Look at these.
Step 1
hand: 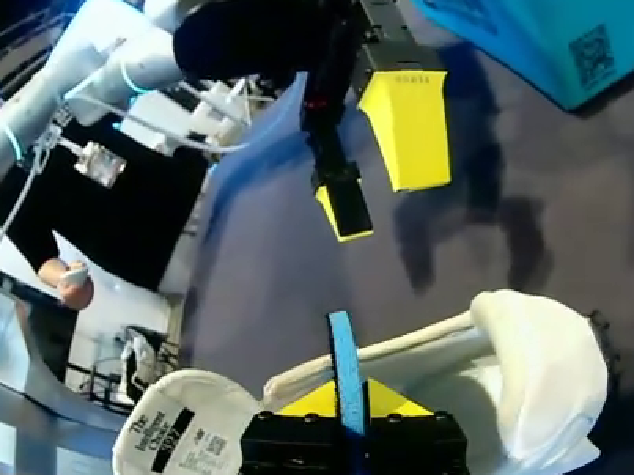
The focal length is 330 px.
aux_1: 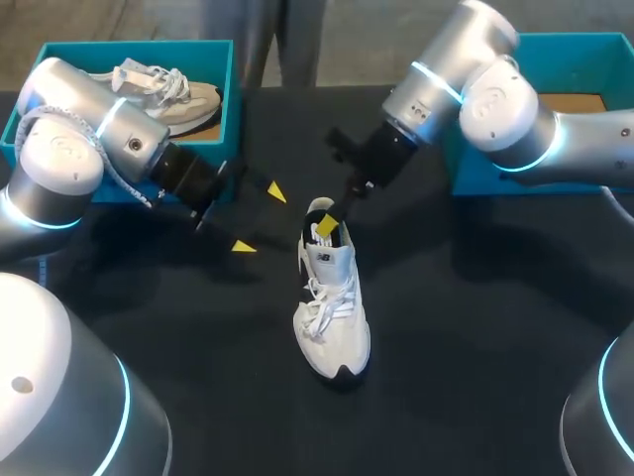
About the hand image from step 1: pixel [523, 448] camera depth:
6.2 centimeters
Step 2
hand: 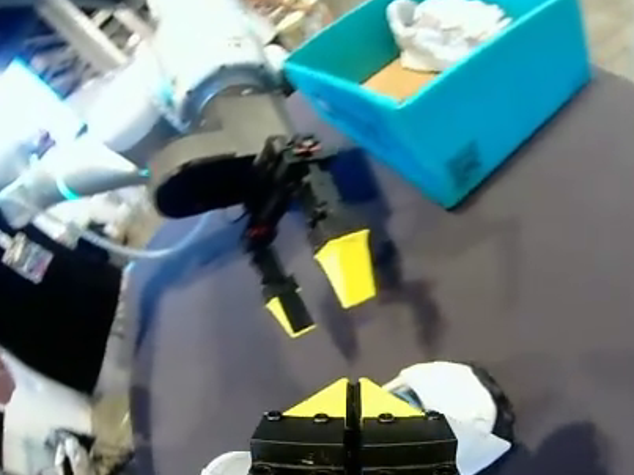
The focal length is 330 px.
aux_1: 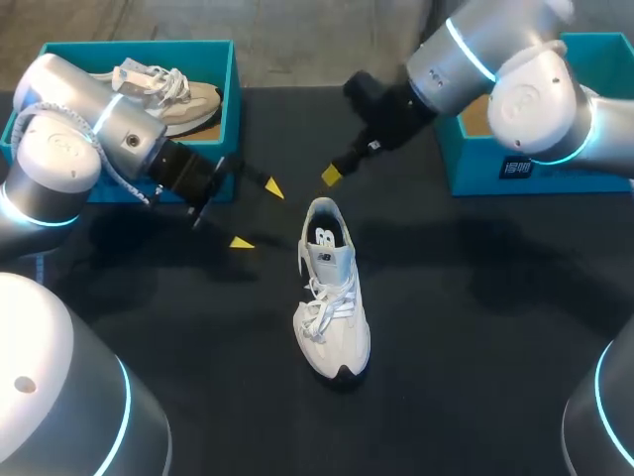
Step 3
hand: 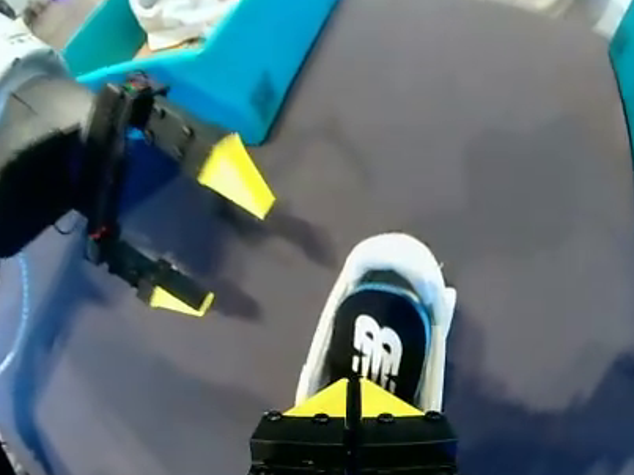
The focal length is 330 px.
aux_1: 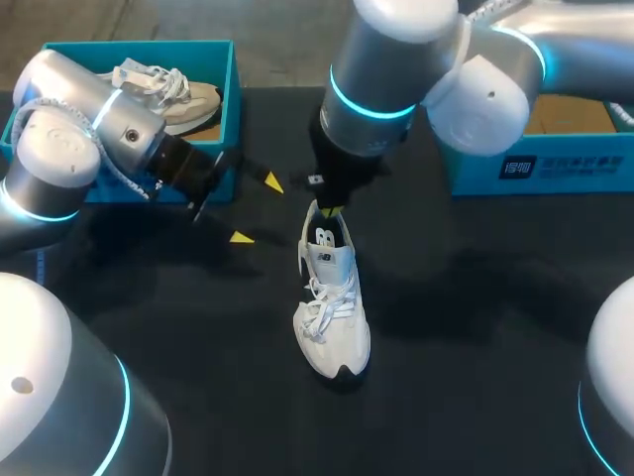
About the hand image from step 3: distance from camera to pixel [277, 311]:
28.4 centimeters
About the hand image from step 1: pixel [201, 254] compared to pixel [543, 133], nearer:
pixel [543, 133]
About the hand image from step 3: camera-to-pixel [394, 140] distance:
30.4 centimeters
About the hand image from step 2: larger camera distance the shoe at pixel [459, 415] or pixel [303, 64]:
pixel [303, 64]
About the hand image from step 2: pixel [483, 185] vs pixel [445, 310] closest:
pixel [445, 310]
